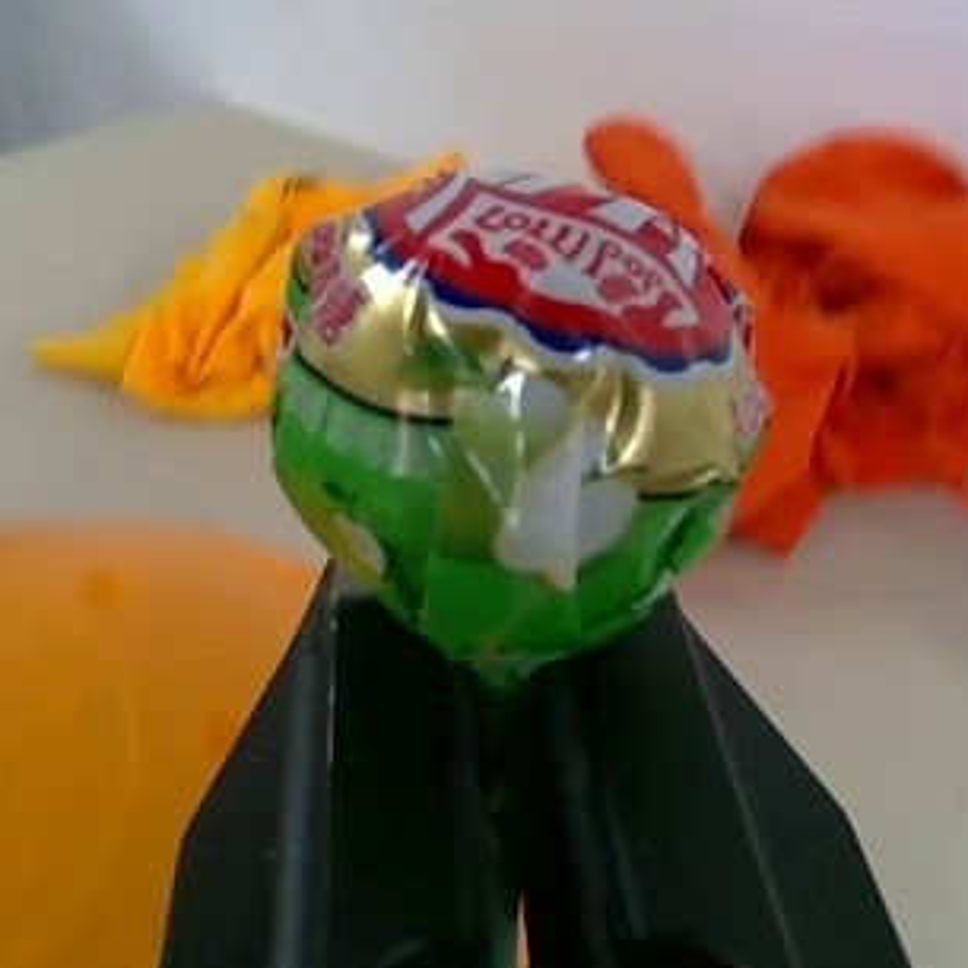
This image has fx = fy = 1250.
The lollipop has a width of 1 inch.
